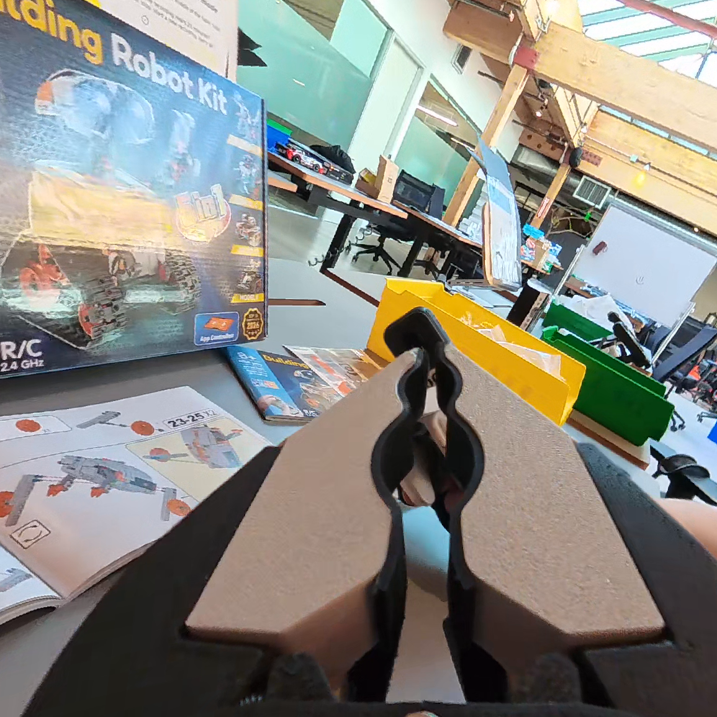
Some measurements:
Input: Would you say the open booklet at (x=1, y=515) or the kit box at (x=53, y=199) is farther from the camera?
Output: kit box
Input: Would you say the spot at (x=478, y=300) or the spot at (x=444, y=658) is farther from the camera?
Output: spot at (x=478, y=300)
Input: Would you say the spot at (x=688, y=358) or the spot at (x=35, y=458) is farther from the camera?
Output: spot at (x=688, y=358)
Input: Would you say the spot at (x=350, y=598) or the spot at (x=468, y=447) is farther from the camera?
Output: spot at (x=468, y=447)
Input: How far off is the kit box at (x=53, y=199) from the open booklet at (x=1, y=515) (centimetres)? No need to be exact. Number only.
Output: 19
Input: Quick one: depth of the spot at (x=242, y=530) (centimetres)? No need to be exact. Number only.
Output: 8
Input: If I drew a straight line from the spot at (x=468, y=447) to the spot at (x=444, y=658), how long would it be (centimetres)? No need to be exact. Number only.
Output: 24
